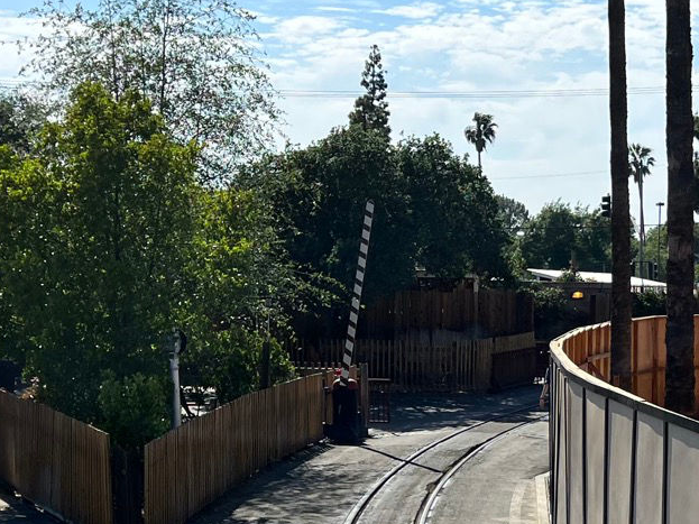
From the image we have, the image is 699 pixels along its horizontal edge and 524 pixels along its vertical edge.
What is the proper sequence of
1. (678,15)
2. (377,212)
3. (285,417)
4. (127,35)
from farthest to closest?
(377,212) > (127,35) > (285,417) > (678,15)

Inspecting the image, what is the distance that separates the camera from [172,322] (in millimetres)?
25817

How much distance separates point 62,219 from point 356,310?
14.7 metres

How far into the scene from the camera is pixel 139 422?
23282 mm

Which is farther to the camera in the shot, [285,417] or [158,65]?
[158,65]

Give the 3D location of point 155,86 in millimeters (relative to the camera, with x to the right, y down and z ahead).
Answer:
(-4601, -4186, 39568)

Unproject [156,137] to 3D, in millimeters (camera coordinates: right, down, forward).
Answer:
(-3039, -1967, 26172)

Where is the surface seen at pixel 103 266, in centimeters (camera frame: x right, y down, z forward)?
(-379, 10, 2542)

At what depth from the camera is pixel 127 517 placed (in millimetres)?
21938

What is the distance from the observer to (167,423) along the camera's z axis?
24611 mm

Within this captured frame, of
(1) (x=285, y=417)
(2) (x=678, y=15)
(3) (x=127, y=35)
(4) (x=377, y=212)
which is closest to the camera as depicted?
(2) (x=678, y=15)

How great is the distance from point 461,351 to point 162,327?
22.7 meters

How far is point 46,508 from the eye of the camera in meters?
25.6

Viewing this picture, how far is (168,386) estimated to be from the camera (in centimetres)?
2805

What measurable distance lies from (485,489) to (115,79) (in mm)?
16949

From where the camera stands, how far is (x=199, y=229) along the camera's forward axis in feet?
87.2

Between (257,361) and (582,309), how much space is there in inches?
916

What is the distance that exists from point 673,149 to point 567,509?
6.52 meters

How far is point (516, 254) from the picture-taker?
208ft

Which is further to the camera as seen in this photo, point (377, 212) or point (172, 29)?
point (377, 212)

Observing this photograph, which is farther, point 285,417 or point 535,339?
point 535,339

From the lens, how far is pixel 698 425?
12758 mm

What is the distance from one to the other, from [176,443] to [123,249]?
3.50 m
